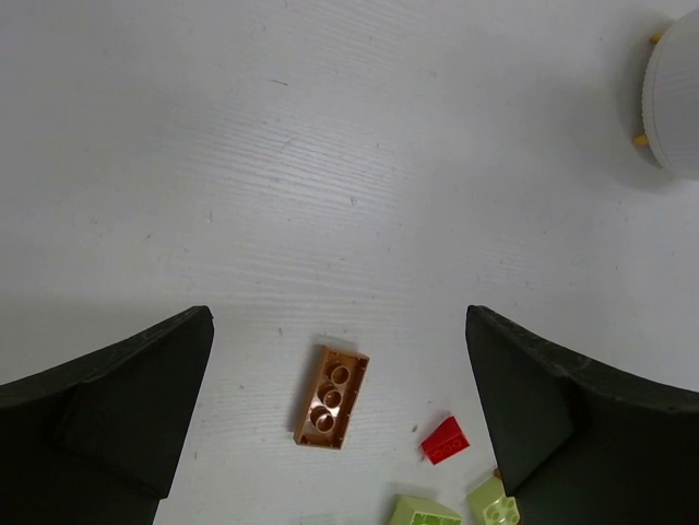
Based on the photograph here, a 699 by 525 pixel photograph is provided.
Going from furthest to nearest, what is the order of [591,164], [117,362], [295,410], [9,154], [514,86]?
[591,164] → [514,86] → [295,410] → [9,154] → [117,362]

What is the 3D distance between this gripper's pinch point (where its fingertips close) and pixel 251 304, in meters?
0.12

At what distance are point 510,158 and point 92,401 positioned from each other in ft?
1.04

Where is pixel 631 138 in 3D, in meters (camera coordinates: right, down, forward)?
(0.250, -0.117, 0.379)

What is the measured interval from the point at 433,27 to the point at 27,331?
0.982 ft

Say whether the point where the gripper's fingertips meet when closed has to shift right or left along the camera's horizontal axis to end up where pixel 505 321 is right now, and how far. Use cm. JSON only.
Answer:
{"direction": "right", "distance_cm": 5.0}

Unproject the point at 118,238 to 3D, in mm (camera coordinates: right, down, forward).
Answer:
(-123, -16, 223)

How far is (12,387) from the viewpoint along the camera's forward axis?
0.08 m

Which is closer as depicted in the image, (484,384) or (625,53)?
(484,384)

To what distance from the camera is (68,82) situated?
0.21 m

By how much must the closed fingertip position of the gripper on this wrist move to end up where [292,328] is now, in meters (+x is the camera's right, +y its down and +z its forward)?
(-0.032, 0.021, 0.119)

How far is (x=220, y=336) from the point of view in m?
0.25

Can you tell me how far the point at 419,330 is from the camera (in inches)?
12.13

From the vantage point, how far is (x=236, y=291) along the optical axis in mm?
251

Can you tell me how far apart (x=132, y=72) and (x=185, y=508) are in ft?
0.81

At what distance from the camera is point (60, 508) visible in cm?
7.7

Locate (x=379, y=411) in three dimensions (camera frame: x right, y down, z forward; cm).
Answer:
(1.9, 10.1, 30.2)

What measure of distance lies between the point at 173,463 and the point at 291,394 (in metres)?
0.16

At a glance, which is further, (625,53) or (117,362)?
(625,53)

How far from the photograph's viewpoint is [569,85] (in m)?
0.34

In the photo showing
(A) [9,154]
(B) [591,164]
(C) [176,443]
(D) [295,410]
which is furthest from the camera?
(B) [591,164]

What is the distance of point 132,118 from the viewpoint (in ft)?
0.72

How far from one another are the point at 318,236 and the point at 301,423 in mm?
118

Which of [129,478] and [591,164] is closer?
[129,478]

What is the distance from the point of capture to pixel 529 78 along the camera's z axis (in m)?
0.32

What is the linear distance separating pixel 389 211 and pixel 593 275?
0.707ft

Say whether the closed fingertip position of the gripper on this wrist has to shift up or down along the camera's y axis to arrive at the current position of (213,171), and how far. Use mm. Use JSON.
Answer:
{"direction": "up", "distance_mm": 71}
